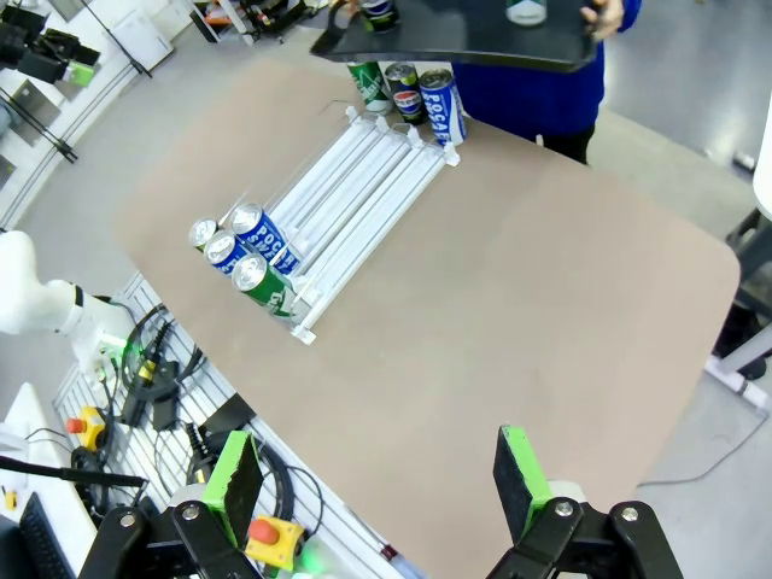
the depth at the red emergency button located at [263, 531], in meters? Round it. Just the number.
0.58
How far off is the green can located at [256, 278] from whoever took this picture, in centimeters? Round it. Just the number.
53
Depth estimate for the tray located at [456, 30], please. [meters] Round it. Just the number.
0.55
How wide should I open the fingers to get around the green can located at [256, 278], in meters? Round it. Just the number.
0.05
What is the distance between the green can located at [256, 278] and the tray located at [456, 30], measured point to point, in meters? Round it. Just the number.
0.45
